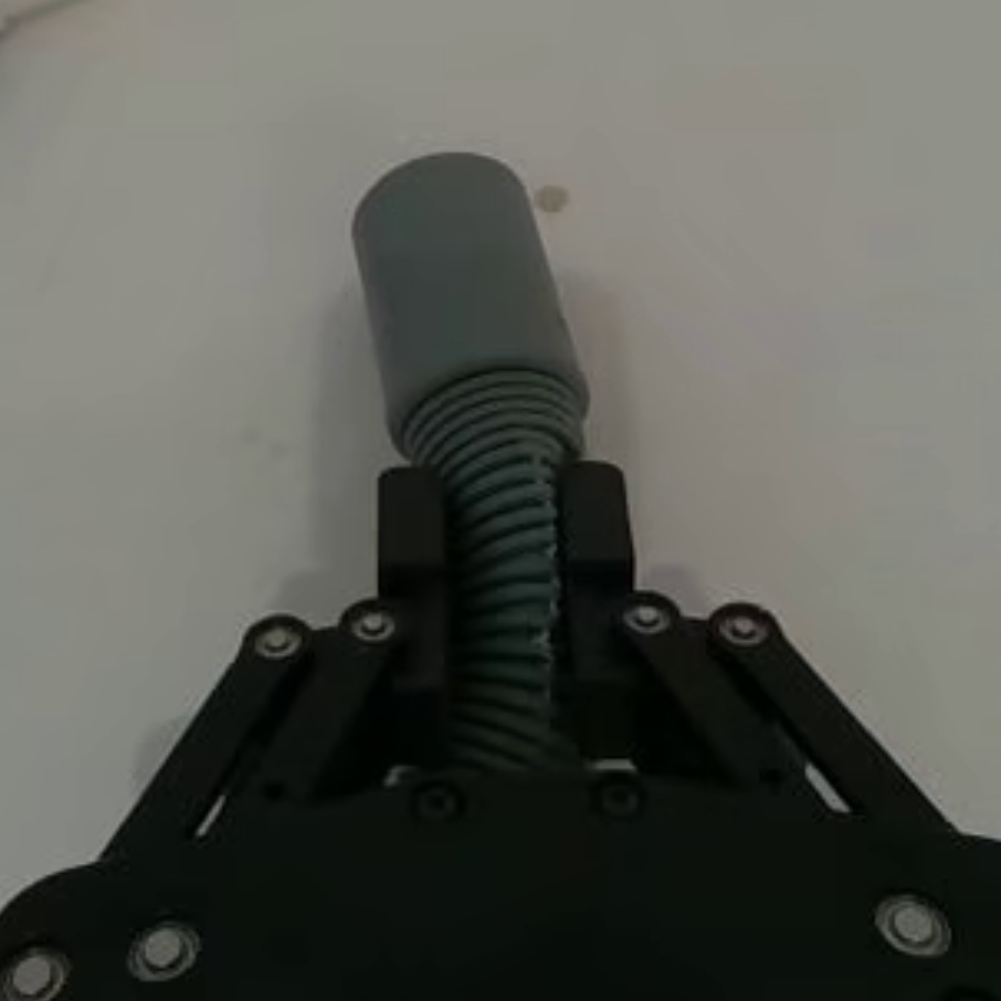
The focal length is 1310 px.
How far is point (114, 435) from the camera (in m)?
0.185
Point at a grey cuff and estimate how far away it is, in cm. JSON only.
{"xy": [465, 296], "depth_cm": 17.7}
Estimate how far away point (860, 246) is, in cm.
19.3
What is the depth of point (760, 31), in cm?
21.7
